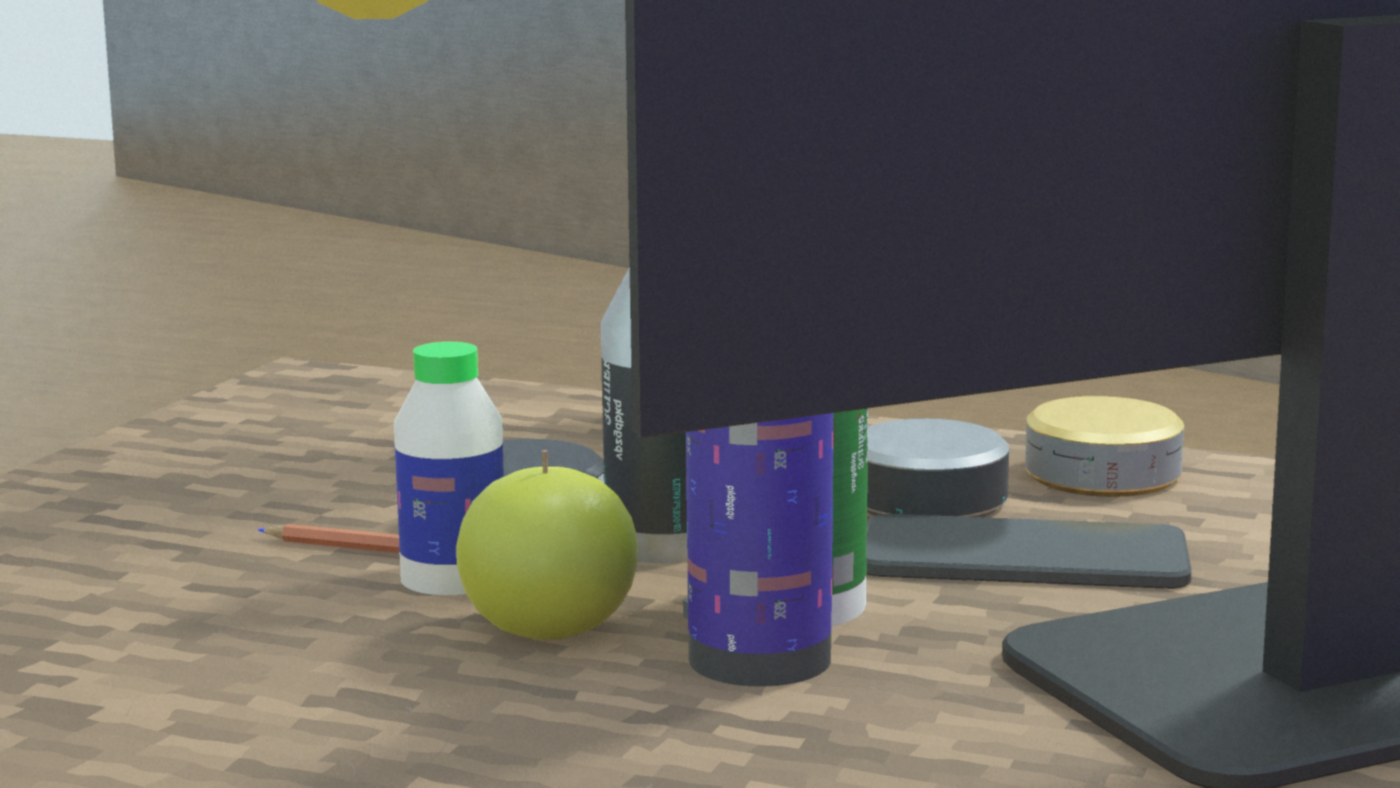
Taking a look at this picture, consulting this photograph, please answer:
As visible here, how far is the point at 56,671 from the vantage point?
98.5cm

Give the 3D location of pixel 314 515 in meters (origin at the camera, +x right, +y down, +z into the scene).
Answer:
(-0.203, 0.064, 1.193)

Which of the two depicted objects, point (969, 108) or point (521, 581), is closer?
point (969, 108)

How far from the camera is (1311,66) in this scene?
875mm

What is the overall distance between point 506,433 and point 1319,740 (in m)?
0.594

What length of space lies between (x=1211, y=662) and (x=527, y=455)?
0.384 metres

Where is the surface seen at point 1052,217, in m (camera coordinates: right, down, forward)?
(0.133, -0.067, 0.853)

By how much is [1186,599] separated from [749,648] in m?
0.214

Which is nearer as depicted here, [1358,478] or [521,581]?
[1358,478]

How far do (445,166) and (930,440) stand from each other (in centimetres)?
412.8

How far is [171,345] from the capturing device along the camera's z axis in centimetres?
424.8

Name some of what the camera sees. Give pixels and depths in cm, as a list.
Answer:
- bottle [442, 462]: 105.7 cm

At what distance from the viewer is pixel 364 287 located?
15.509 feet

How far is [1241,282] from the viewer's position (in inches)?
35.31

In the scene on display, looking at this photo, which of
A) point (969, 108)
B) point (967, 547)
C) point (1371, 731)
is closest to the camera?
point (969, 108)

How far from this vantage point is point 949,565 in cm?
108.6

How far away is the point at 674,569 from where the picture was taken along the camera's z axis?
1.106m

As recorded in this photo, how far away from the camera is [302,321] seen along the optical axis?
443.0cm
